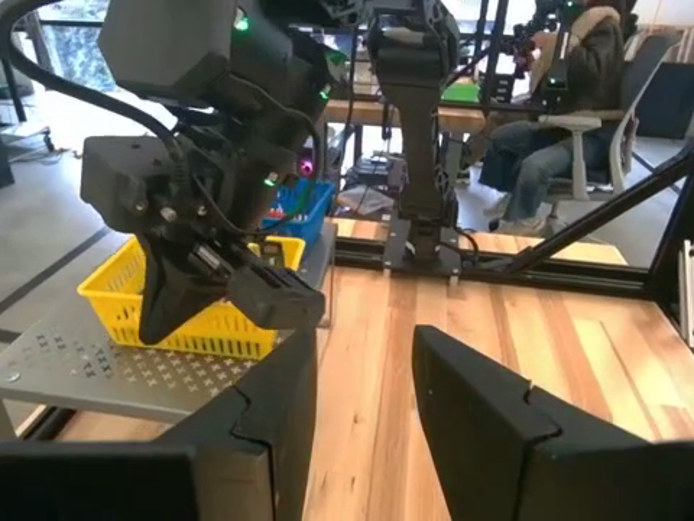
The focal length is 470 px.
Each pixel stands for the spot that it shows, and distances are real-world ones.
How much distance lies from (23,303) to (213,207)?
7.515ft

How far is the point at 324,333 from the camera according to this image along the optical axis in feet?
2.09

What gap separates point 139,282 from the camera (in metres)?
0.40

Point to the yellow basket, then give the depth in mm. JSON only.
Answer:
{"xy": [240, 336], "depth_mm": 347}

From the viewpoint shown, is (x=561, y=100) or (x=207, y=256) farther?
(x=561, y=100)

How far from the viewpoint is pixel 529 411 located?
0.219 ft

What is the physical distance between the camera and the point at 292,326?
0.25 metres

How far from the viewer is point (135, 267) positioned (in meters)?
0.40

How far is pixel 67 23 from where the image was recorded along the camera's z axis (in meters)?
4.45

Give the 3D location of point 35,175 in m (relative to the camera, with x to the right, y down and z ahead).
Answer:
(-2.356, -0.640, 3.411)

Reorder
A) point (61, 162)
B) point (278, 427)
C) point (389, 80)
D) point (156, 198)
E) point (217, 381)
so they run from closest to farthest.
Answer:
point (278, 427)
point (156, 198)
point (217, 381)
point (389, 80)
point (61, 162)

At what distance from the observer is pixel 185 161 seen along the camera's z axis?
235 millimetres

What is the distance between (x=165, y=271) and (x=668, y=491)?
0.942ft

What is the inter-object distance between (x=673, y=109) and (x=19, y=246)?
200.30 inches

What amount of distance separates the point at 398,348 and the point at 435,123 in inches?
11.30

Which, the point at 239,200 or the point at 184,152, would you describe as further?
the point at 239,200

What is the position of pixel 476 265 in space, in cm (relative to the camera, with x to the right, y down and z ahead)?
(21.2, 0.8, 78.1)

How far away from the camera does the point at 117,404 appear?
1.028 feet
